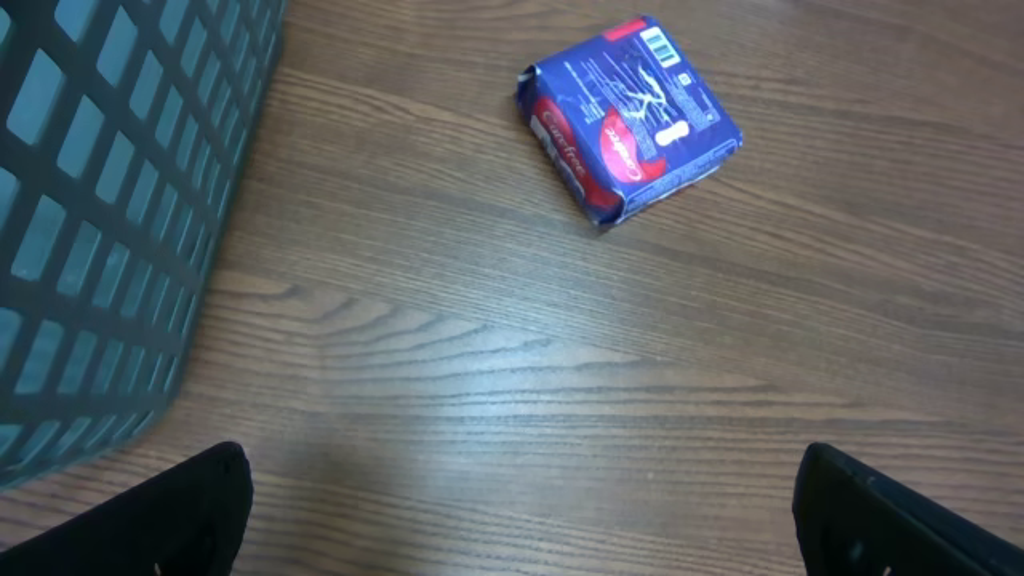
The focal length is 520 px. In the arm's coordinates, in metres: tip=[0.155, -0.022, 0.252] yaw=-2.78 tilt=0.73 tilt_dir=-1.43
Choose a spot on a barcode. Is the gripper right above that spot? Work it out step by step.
Barcode: at (652, 34)
Going straight down, the gripper lands at: (435, 434)
Error right in the picture: about 0.143 m
Error up in the picture: about 0.288 m
Picture right, in the arm's axes = (cos(yaw), sin(yaw)) = (cos(-2.78), sin(-2.78)) = (-0.935, -0.354)
Picture up, in the arm's axes = (-sin(yaw), cos(yaw)) = (0.354, -0.935)
Move = error right * picture right + error up * picture up = 0.143 * (-0.935, -0.354) + 0.288 * (0.354, -0.935) = (-0.032, -0.320) m
Target = tip + move = (0.155, -0.022) + (-0.032, -0.320) = (0.123, -0.342) m
Distance to move = sqrt((-0.032)^2 + (-0.320)^2) = 0.322 m
Lined up (within 0.02 m)? 0.322 >= 0.02, so no
